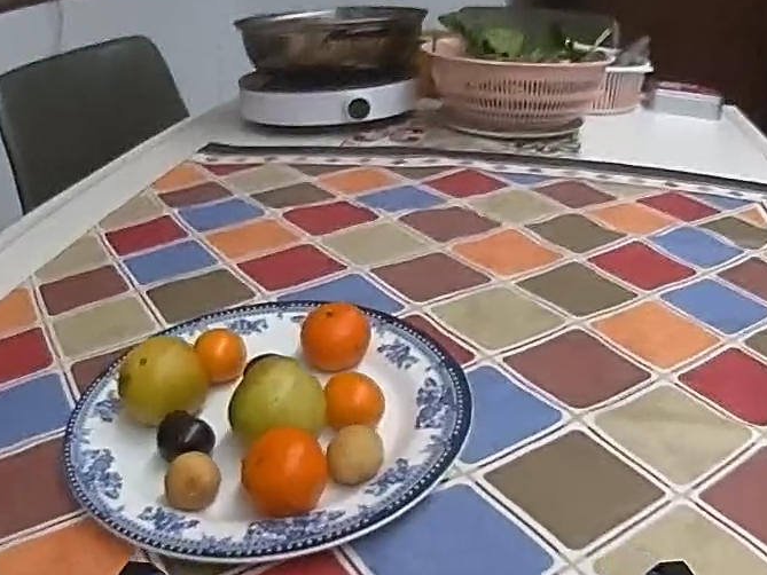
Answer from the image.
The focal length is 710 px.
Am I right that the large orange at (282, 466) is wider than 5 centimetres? no
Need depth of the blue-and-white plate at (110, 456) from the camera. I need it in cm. 34.3 centimetres
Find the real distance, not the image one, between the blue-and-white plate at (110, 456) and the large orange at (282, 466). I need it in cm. 10.8 centimetres
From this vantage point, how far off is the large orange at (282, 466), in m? 0.301 metres
